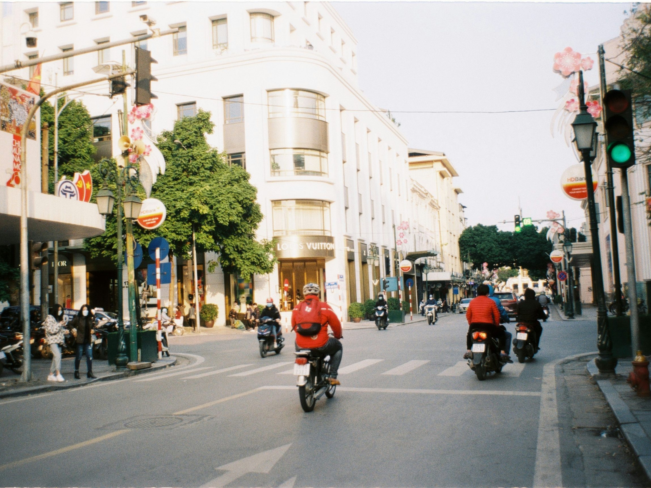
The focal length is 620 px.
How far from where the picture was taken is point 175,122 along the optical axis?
34925mm

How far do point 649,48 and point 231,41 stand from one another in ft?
108

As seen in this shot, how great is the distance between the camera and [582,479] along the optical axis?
5.18m

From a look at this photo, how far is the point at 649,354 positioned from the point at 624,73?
5423 millimetres

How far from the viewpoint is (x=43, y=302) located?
21782 millimetres

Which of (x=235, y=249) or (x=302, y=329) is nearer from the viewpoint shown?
(x=302, y=329)

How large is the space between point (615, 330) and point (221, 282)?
2820 centimetres

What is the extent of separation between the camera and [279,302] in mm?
37887

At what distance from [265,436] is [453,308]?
187ft

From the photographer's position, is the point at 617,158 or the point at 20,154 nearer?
the point at 617,158

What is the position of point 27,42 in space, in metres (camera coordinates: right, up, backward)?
(-8.00, 5.42, -16.42)

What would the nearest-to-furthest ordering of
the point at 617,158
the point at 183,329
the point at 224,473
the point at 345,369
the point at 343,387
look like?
the point at 224,473 < the point at 617,158 < the point at 343,387 < the point at 345,369 < the point at 183,329

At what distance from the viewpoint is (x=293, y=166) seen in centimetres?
3816

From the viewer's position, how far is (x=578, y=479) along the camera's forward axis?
5.16 metres

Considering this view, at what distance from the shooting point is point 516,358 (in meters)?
14.9

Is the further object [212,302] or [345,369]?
[212,302]

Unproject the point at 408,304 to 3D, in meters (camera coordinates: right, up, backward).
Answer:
(7.01, -5.15, -52.50)

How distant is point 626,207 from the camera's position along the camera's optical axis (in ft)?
30.1

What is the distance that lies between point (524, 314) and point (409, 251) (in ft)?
147

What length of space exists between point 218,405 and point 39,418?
254 cm

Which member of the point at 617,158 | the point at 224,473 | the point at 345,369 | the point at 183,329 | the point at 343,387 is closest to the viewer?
the point at 224,473

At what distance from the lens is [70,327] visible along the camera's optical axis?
1452 centimetres

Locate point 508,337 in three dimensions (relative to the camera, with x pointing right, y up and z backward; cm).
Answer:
(370, -189, -1259)
